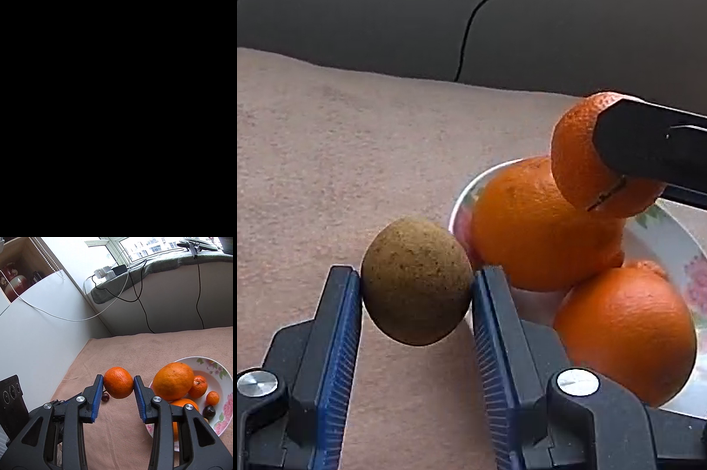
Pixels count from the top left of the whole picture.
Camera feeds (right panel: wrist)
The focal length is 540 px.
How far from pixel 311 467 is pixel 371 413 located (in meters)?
0.145

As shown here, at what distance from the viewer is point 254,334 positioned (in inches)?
8.24

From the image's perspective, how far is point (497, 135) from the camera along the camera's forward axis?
1.209 feet

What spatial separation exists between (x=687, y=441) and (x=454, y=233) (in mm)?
184

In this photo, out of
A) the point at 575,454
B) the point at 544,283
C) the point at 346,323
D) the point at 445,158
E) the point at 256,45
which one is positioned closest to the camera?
the point at 575,454

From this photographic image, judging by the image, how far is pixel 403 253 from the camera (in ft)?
0.414

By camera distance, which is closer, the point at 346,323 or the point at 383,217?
the point at 346,323

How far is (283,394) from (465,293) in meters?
0.062

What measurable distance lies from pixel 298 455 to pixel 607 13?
1.921 ft

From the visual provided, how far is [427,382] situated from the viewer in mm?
228

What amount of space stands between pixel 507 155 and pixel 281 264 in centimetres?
17.9

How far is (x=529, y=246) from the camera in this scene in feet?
0.731

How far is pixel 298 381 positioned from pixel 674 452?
6.0cm

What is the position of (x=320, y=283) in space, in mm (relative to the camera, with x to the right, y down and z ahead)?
(-69, 23, 240)

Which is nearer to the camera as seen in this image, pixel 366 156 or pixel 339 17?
pixel 366 156

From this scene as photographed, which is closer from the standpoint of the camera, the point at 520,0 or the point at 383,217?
the point at 383,217

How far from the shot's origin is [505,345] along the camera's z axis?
9.6 centimetres

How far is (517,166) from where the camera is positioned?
248 millimetres

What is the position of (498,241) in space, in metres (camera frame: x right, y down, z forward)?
(0.011, 0.003, 0.230)

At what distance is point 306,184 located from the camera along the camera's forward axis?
0.273 metres

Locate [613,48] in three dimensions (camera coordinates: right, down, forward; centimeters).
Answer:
(17.3, -21.6, 59.7)

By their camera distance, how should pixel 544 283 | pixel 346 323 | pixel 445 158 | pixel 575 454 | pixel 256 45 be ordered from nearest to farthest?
pixel 575 454, pixel 346 323, pixel 544 283, pixel 445 158, pixel 256 45

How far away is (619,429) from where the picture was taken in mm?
73
